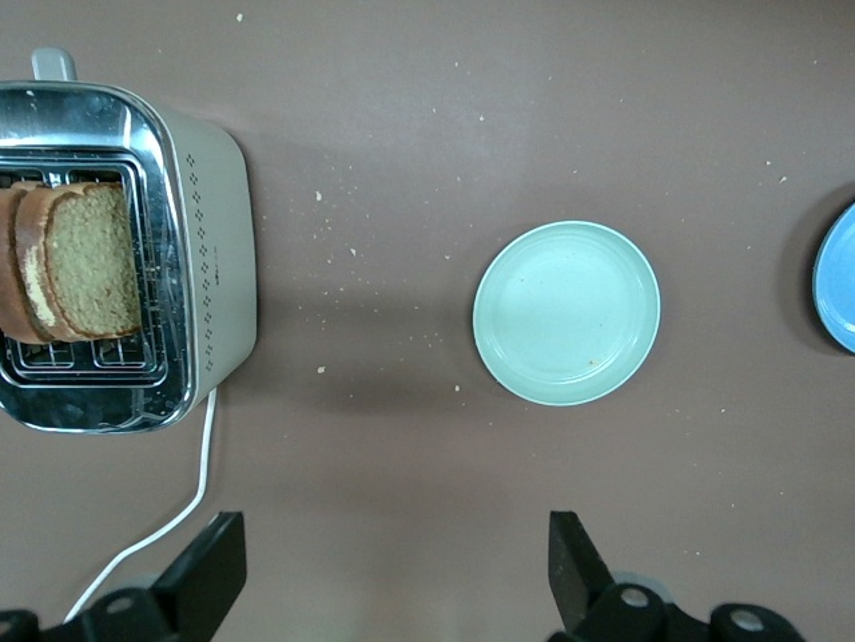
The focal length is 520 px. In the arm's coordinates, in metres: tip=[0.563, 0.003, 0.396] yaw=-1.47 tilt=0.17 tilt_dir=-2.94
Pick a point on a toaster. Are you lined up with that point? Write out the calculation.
Toaster: at (70, 130)
Spot straight below the gripper: (415, 287)
Gap right in the image ≈ -0.222 m
Gap up in the image ≈ 0.144 m
Image right, in the arm's axes = (cos(yaw), sin(yaw)) = (cos(-1.47), sin(-1.47)) = (0.101, -0.995)
Image up, in the arm's axes = (-sin(yaw), cos(yaw)) = (0.995, 0.101)
Move = gap right * image right + gap up * image up = -0.222 * (0.101, -0.995) + 0.144 * (0.995, 0.101) = (0.121, 0.235) m
Target = tip + move = (0.563, 0.003) + (0.121, 0.235) = (0.684, 0.238) m
Length of the move = sqrt(0.121^2 + 0.235^2) = 0.264 m
Lined up (within 0.02 m)? 0.264 >= 0.02, so no
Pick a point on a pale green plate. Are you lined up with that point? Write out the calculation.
Pale green plate: at (565, 320)
Spot straight below the gripper: (415, 287)
Gap right in the image ≈ 0.162 m
Gap up in the image ≈ -0.038 m
Image right, in the arm's axes = (cos(yaw), sin(yaw)) = (cos(-1.47), sin(-1.47)) = (0.101, -0.995)
Image up, in the arm's axes = (-sin(yaw), cos(yaw)) = (0.995, 0.101)
Move = gap right * image right + gap up * image up = 0.162 * (0.101, -0.995) + (-0.038) * (0.995, 0.101) = (-0.021, -0.165) m
Target = tip + move = (0.563, 0.003) + (-0.021, -0.165) = (0.542, -0.162) m
Length of the move = sqrt((-0.021)^2 + (-0.165)^2) = 0.166 m
Lined up (within 0.02 m)? 0.166 >= 0.02, so no
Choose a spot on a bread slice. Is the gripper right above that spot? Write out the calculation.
Bread slice: at (72, 228)
Spot straight below the gripper: (415, 287)
Gap right in the image ≈ -0.217 m
Gap up in the image ≈ 0.082 m
Image right, in the arm's axes = (cos(yaw), sin(yaw)) = (cos(-1.47), sin(-1.47)) = (0.101, -0.995)
Image up, in the arm's axes = (-sin(yaw), cos(yaw)) = (0.995, 0.101)
Move = gap right * image right + gap up * image up = -0.217 * (0.101, -0.995) + 0.082 * (0.995, 0.101) = (0.060, 0.224) m
Target = tip + move = (0.563, 0.003) + (0.060, 0.224) = (0.623, 0.227) m
Length of the move = sqrt(0.060^2 + 0.224^2) = 0.232 m
Lined up (within 0.02 m)? 0.232 >= 0.02, so no
